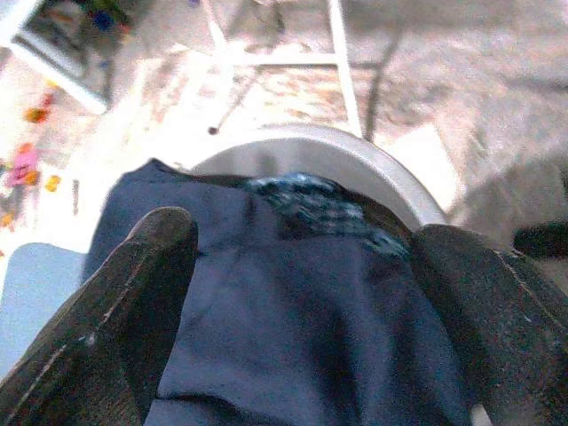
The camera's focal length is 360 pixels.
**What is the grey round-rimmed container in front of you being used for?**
It is being used to hold fabric items.

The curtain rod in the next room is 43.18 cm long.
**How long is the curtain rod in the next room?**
The curtain rod in the next room is 43.18 cm long.

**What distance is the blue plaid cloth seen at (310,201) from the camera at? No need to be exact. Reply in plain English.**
As far as I can tell, the blue plaid cloth seen at (310,201) is 0.32 m from the camera.

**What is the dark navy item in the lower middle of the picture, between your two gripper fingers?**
A piece of cloth or clothing

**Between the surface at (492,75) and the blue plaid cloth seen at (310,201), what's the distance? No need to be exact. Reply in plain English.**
The distance separating the surface at (492,75) and the blue plaid cloth seen at (310,201) is roughly 0.77 m.

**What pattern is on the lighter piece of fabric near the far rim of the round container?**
Plaid

